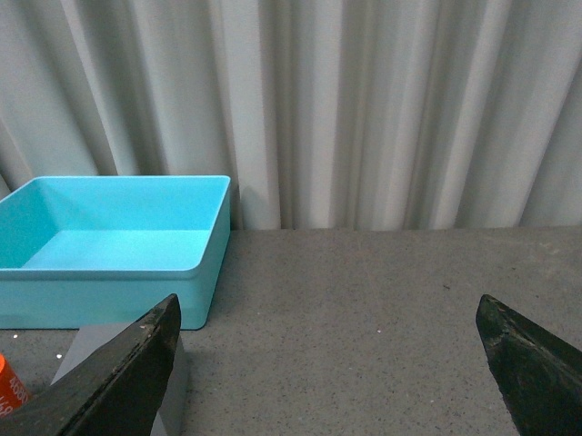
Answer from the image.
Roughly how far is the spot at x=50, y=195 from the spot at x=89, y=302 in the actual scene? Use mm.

around 288 mm

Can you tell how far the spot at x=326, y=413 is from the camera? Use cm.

around 34.6 cm

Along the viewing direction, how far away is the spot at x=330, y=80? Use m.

around 0.519 m

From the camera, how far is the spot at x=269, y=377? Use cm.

around 38.1 cm

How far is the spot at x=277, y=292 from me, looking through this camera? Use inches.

around 19.5 in

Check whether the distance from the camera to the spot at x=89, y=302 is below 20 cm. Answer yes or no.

no

